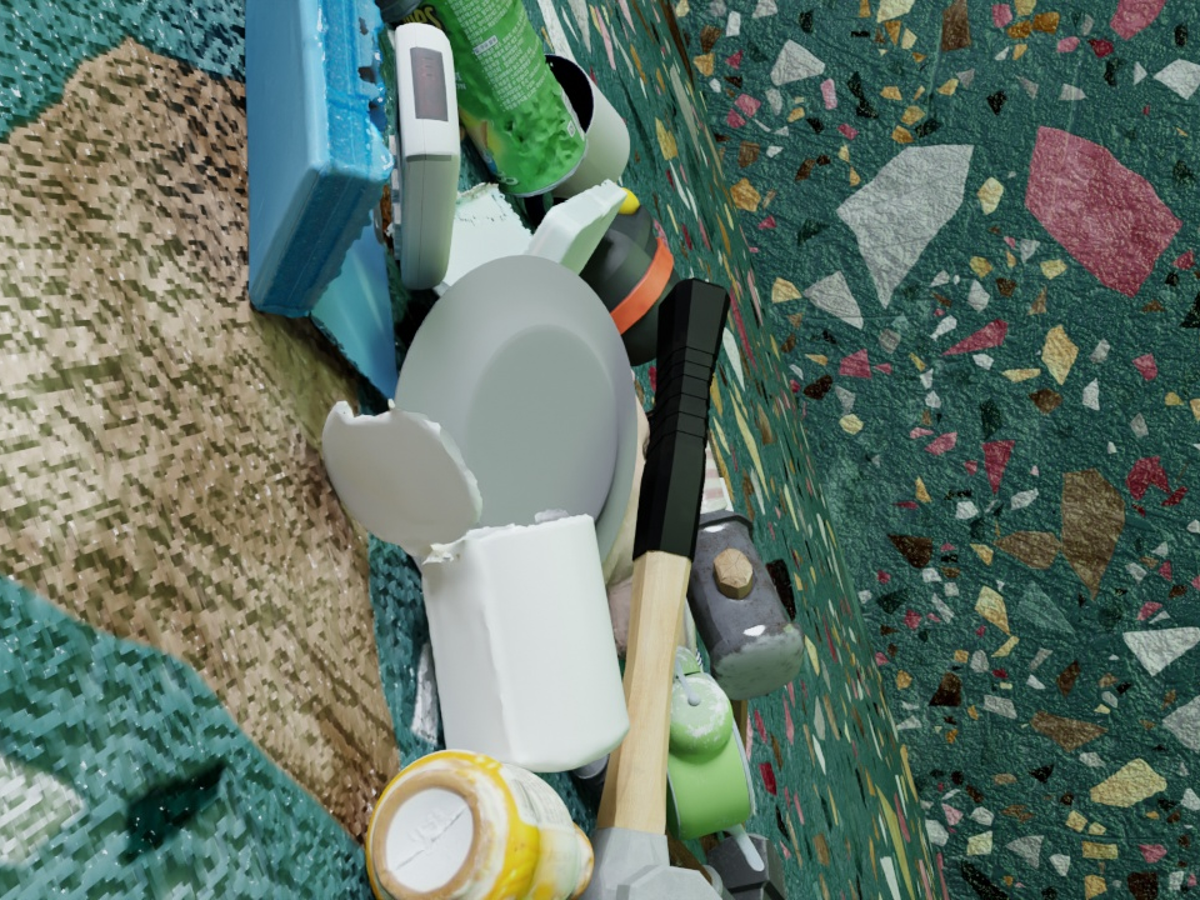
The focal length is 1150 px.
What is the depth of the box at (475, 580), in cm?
45.9
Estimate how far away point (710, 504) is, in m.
0.811
